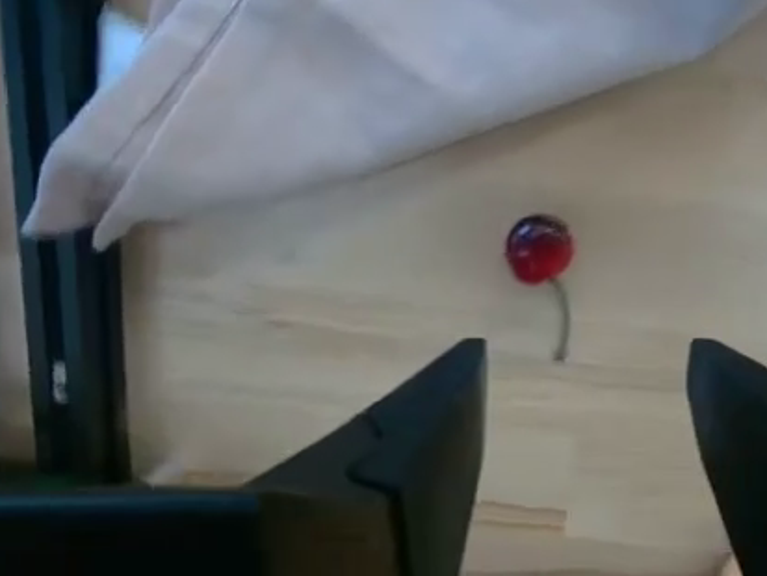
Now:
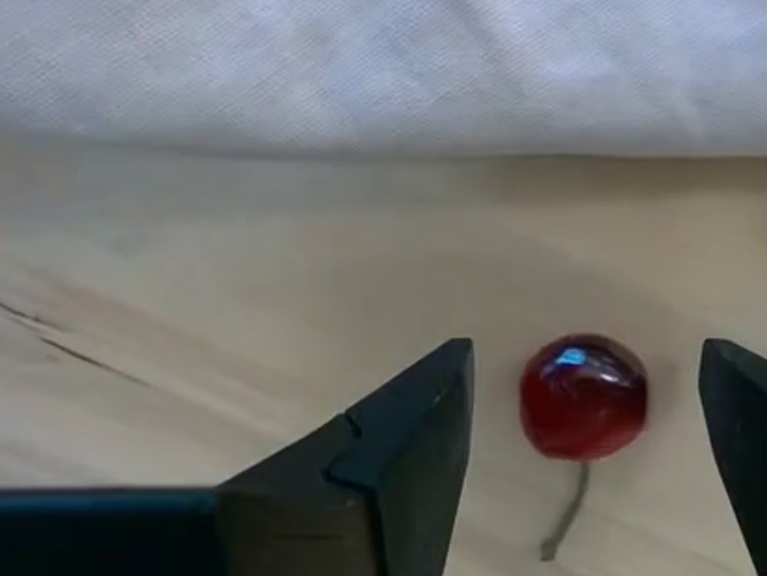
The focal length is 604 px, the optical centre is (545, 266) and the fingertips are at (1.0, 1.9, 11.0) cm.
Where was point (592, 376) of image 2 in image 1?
[539, 234]
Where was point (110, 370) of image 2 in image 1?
[312, 327]
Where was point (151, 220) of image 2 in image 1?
[302, 236]
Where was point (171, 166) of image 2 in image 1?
[303, 203]
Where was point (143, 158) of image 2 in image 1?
[288, 204]
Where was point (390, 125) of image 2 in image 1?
[394, 143]
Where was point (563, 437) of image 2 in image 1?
[535, 269]
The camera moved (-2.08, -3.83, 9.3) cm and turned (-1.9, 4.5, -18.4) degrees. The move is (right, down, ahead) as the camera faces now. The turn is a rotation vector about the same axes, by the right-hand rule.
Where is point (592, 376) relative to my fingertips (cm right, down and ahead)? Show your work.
Match in image 1: (539, 234)
Lens distortion: small
Corrected for the turn = (539, 234) rotated by (1.9, -4.5, 18.4) degrees = (506, 206)
Parallax in y = 206 - 376 = -170 px
Pixels from centre = 206 - 266 = -60 px
Depth = (focal length * move down - pixels from centre * move ahead) / parallax = (604 * (-3.83) - (-60) * 9.3) / (-170) = (-2313.32 - (-558)) / (-170) = -1755.32 / (-170) = 10.3 cm
Right of the camera = (x - centre x) * depth / focal length = (592 - 545) * 10.3 / 604 = 0.8 cm
Down from the camera = (y - centre y) * depth / focal length = (376 - 266) * 10.3 / 604 = 1.9 cm
Offset = (right, down, depth) - fingertips = (0.8, 1.9, 10.3) - (1.0, 1.9, 11.0) = (-0.2, 0.0, -0.7) cm
If I closed now, would that point be between the fingertips? yes
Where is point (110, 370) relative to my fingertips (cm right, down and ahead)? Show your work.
Match in image 1: (312, 327)
Lens distortion: small
Corrected for the turn = (312, 327) rotated by (1.9, -4.5, 18.4) degrees = (252, 222)
Parallax in y = 222 - 370 = -148 px
Pixels from centre = 222 - 266 = -44 px
Depth = (focal length * move down - pixels from centre * move ahead) / parallax = (604 * (-3.83) - (-44) * 9.3) / (-148) = (-2313.32 - (-409.2)) / (-148) = -1904.12 / (-148) = 12.9 cm
Right of the camera: about -9.5 cm
Down from the camera: about 2.2 cm
Offset = (right, down, depth) - fingertips = (-9.5, 2.2, 12.9) - (1.0, 1.9, 11.0) = (-10.5, 0.3, 1.9) cm
If I closed now, would that point be between the fingertips? no
